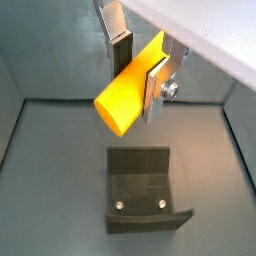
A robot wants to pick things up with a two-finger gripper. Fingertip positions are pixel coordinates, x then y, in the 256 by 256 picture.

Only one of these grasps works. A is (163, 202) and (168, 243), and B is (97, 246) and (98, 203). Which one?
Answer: A

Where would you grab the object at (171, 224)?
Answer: [[143, 212], [146, 238]]

